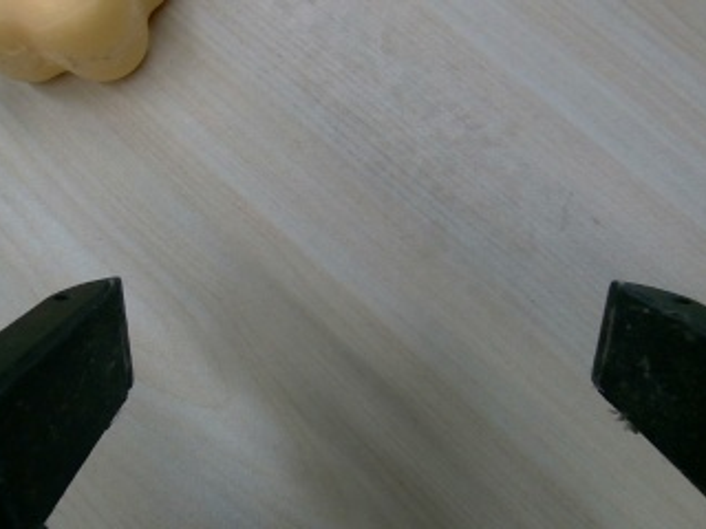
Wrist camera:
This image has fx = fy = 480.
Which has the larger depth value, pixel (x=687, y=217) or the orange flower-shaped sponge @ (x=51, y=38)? Pixel (x=687, y=217)
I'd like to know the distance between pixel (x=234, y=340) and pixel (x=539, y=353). Approx. 3.5 inches
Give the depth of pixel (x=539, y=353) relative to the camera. Approx. 5.5 inches
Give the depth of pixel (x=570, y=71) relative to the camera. Approx. 5.9 inches
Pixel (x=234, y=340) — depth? Approx. 5.5 inches
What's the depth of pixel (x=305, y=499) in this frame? Approx. 5.3 inches
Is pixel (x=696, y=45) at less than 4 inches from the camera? Nope
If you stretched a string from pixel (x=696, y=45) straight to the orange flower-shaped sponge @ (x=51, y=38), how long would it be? Approx. 7.1 inches
